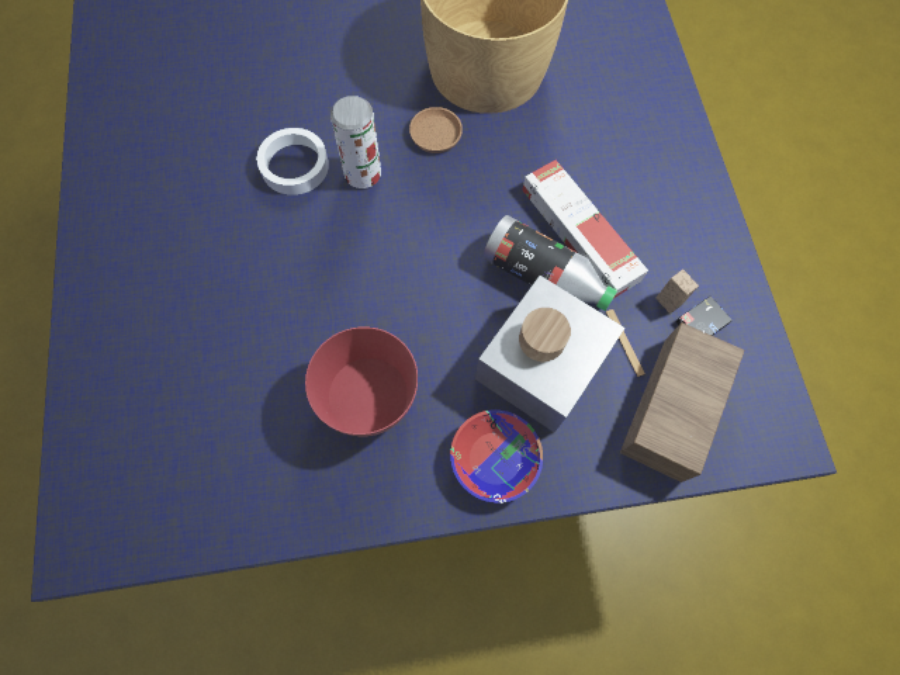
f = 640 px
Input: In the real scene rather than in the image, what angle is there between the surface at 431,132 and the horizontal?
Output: 0°
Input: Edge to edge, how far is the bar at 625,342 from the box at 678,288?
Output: 6 cm
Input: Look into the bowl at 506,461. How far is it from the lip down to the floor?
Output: 2 cm
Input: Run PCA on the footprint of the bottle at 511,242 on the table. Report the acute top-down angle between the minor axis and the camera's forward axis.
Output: 32°
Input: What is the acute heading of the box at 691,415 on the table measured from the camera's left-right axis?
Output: 64°
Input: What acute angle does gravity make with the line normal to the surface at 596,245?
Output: 0°
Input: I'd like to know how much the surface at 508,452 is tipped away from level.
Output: 0°
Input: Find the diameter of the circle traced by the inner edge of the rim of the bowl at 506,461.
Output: 10 cm
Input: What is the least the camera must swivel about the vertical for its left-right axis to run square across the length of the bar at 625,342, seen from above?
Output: 23°
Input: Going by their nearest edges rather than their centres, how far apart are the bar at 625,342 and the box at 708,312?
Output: 7 cm
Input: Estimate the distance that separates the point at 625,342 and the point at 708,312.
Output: 11 cm
